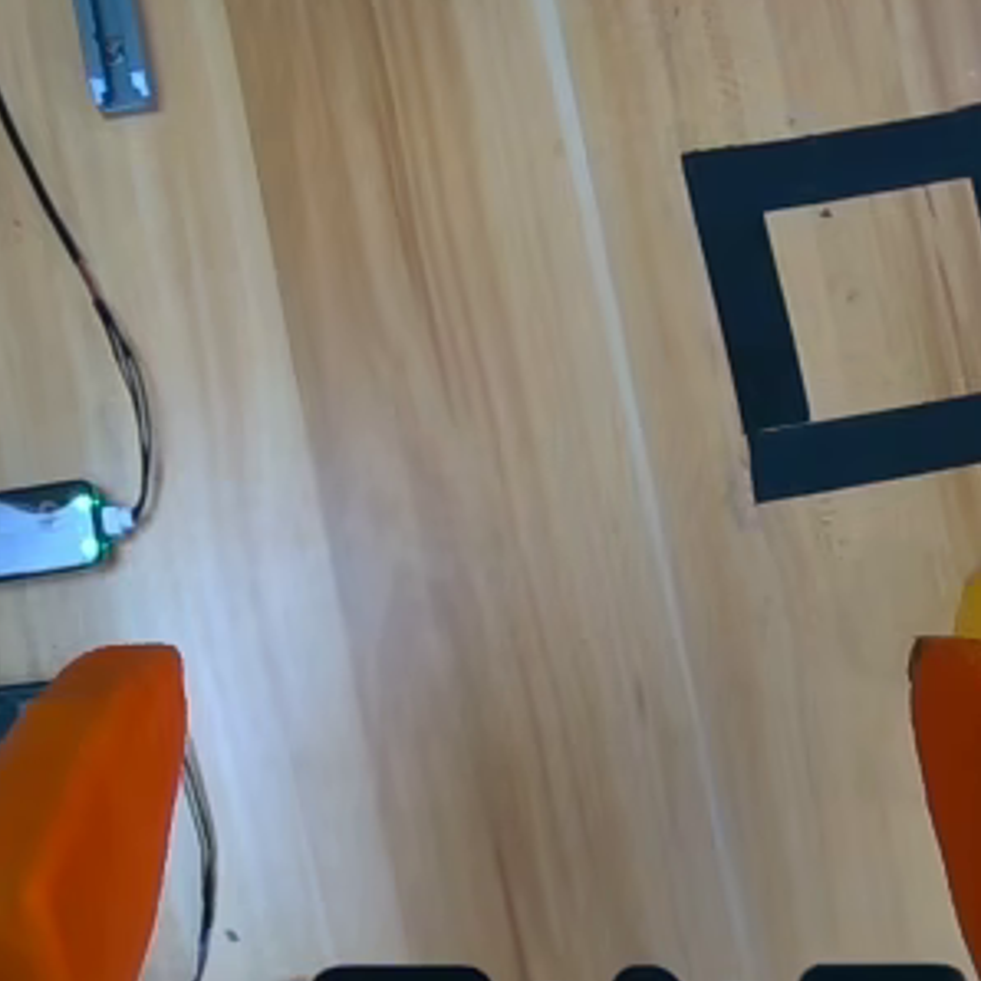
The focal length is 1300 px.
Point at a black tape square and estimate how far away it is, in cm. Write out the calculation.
Pixel: (804, 455)
Endpoints: (858, 128), (922, 471)
Apparent size = sqrt((922 - 858)**2 + (471 - 128)**2) = 349 px
Actual size ~ 10.1 cm
Depth = focal length * actual size / apparent size = 1300 * 10.1 / 349 = 37.6 cm
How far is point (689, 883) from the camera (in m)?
0.357
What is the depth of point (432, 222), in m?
0.359
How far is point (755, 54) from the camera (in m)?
0.368
